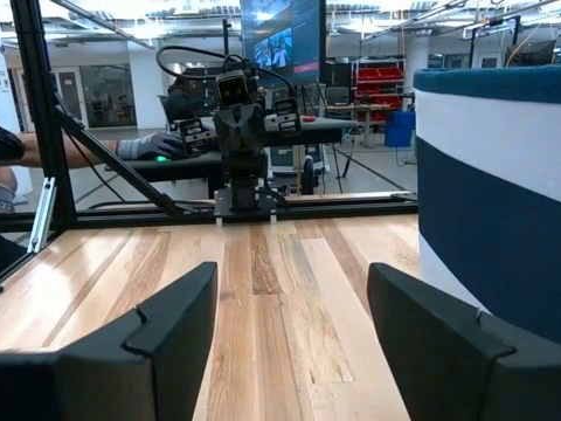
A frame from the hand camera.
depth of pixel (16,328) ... 42.2 cm
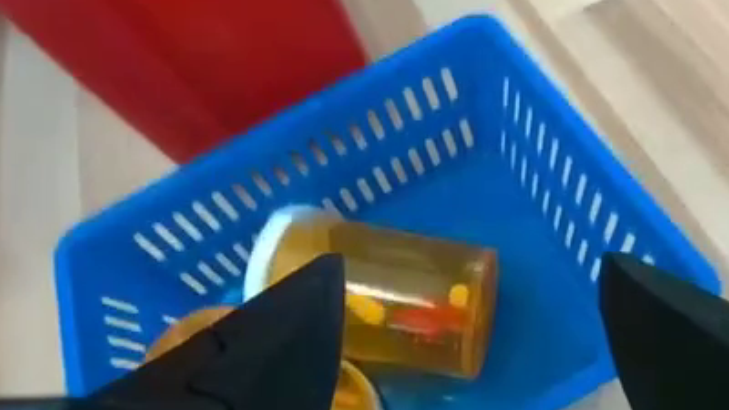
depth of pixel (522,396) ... 17.7 cm
